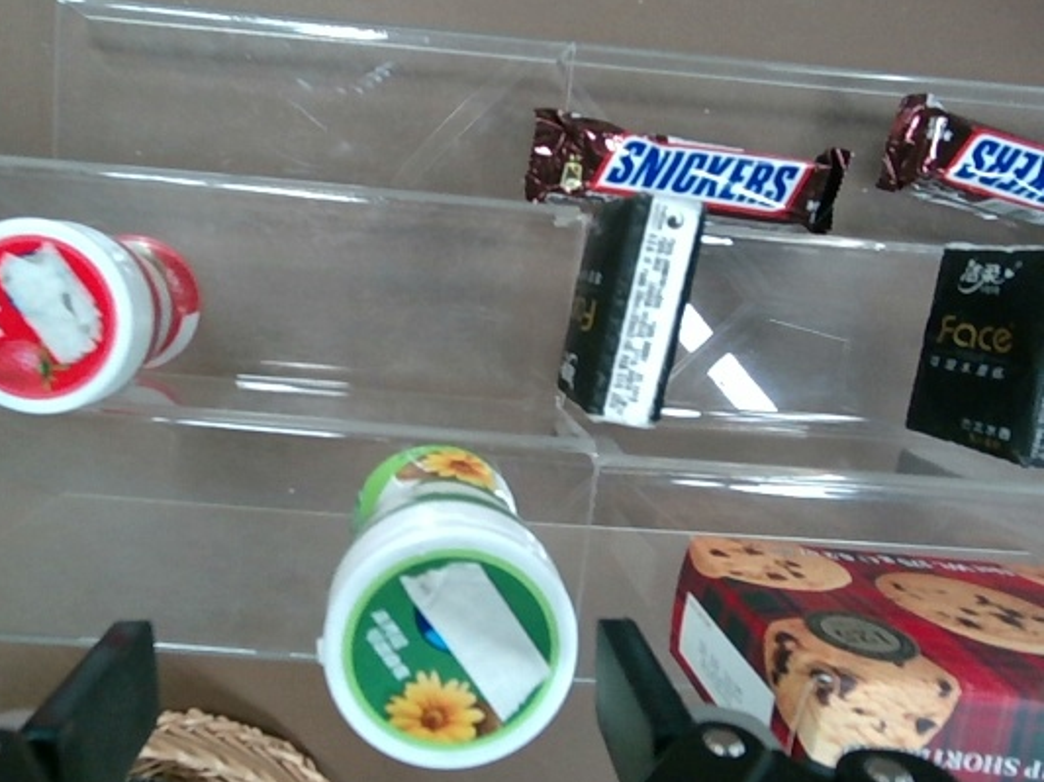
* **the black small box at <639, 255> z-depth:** 0.239 m
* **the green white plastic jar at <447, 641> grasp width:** 0.053 m
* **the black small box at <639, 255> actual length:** 0.072 m
